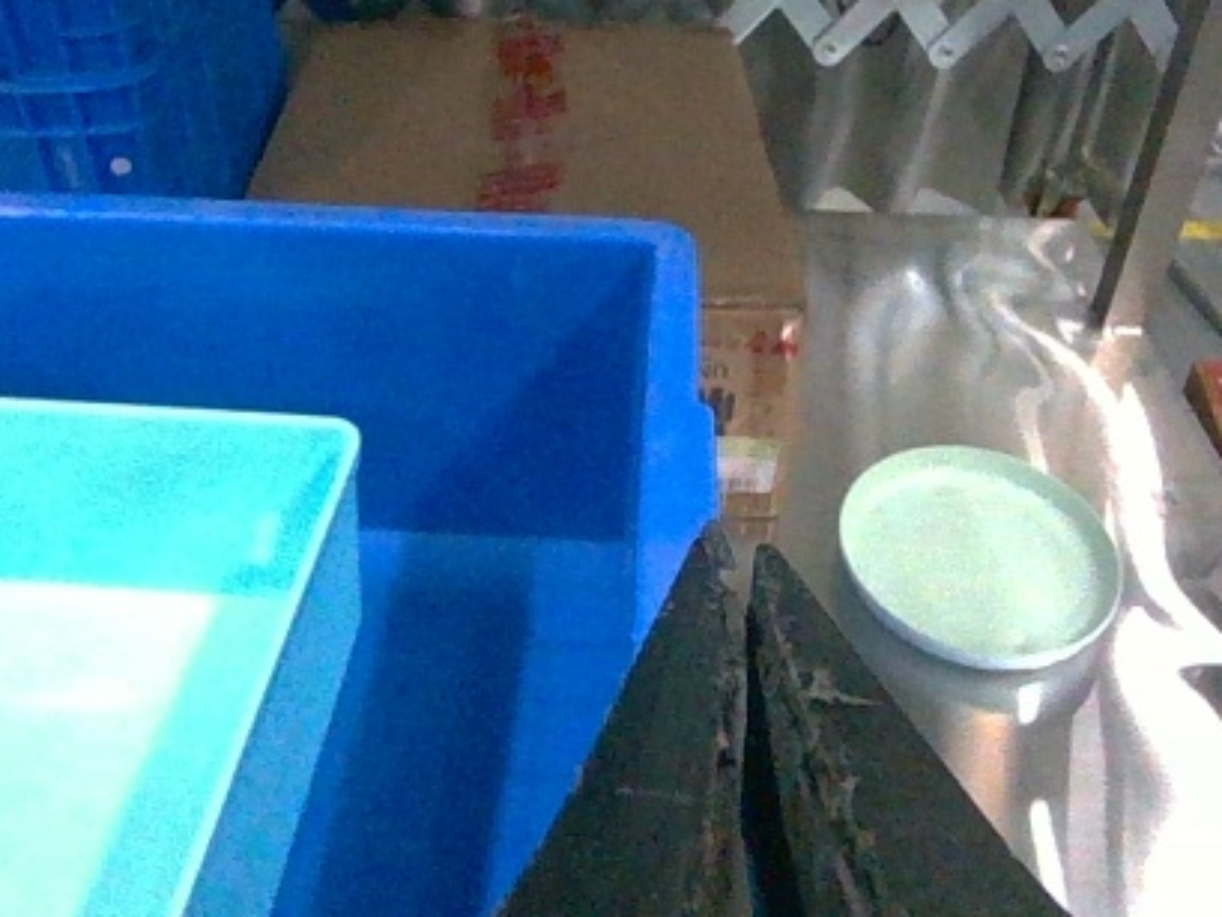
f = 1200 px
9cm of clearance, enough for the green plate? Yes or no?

no

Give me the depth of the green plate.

About 80.6cm from the camera.

